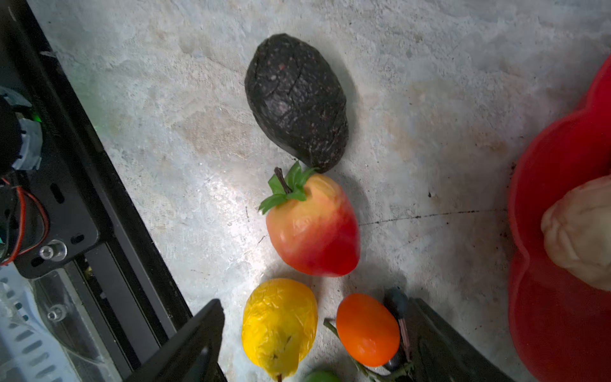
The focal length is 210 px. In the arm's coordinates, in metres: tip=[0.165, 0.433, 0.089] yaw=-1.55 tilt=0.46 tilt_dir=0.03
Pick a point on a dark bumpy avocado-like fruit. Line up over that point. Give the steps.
Dark bumpy avocado-like fruit: pixel (296, 96)
Going straight down, the gripper lands at: (312, 272)
Error right in the picture: about -0.009 m
Error up in the picture: about 0.098 m
Picture right, in the arm's axes = (cos(yaw), sin(yaw)) = (cos(-1.55), sin(-1.55)) = (0.021, -1.000)
Picture up, in the arm's axes = (-sin(yaw), cos(yaw)) = (1.000, 0.021)
Move = error right * picture right + error up * picture up = -0.009 * (0.021, -1.000) + 0.098 * (1.000, 0.021) = (0.098, 0.011) m
Target = tip + move = (0.165, 0.433) + (0.098, 0.011) = (0.263, 0.444) m
Distance to move = sqrt(0.098^2 + 0.011^2) = 0.099 m
Already lined up (within 0.02 m)? 0.099 >= 0.02, so no
